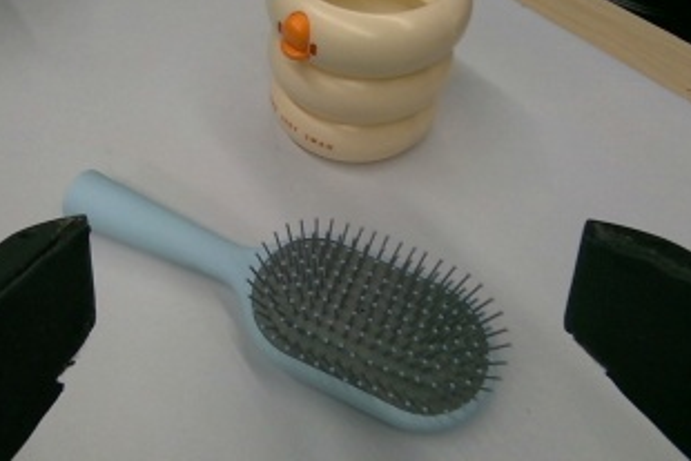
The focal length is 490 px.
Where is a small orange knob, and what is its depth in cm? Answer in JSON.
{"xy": [299, 47], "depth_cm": 22.9}
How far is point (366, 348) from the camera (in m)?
0.205
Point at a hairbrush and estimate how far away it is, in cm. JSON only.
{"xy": [371, 324], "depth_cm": 20.9}
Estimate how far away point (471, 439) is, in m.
0.206
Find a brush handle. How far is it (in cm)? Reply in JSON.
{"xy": [128, 217], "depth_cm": 25.2}
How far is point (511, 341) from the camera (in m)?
0.229
